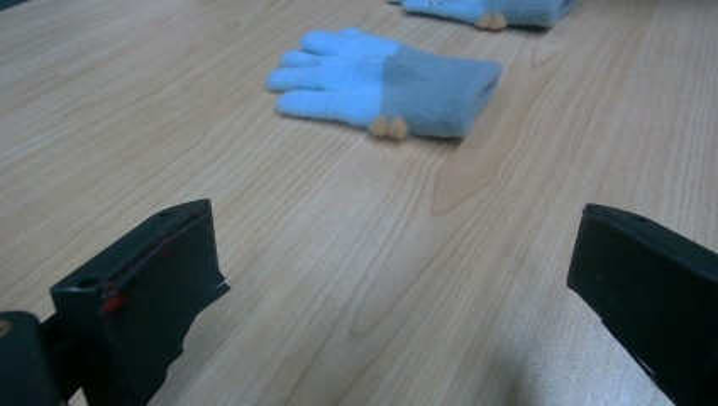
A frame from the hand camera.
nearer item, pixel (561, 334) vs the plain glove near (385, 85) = pixel (561, 334)
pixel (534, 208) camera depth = 6 inches
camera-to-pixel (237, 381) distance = 4 inches
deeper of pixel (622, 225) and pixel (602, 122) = pixel (602, 122)
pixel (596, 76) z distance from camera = 8 inches
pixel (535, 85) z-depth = 8 inches
